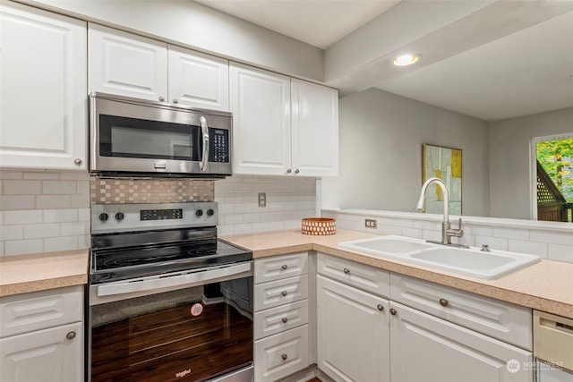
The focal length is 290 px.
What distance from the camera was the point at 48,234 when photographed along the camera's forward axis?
5.21 feet

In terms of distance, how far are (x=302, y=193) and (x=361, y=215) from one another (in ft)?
1.81

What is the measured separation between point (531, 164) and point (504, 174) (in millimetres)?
372

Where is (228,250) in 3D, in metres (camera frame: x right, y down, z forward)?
(-0.33, 0.34, 1.65)

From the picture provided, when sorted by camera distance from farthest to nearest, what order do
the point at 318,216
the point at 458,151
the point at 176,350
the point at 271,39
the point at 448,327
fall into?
the point at 458,151 > the point at 318,216 > the point at 271,39 > the point at 176,350 > the point at 448,327

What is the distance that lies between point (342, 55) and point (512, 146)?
420cm

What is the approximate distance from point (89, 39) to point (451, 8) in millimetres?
1818

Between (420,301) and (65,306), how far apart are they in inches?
57.4

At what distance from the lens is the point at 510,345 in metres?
0.99

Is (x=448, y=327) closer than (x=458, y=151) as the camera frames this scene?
Yes

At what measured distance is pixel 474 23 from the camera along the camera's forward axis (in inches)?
57.9

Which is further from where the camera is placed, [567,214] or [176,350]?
[567,214]

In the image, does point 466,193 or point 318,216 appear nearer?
point 318,216

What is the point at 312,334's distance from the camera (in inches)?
72.8

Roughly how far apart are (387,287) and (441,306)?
262mm

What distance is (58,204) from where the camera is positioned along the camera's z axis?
1613 millimetres

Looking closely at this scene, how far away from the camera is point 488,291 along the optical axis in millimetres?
1024

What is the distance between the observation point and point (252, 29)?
76.2 inches

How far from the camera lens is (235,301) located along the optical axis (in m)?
1.56

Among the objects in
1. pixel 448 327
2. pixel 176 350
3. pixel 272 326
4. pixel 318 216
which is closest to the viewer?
pixel 448 327

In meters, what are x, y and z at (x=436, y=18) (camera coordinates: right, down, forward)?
(0.78, -0.90, 1.53)

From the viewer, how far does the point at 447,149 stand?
13.3ft

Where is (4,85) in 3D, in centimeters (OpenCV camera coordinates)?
(-124, -46, 129)
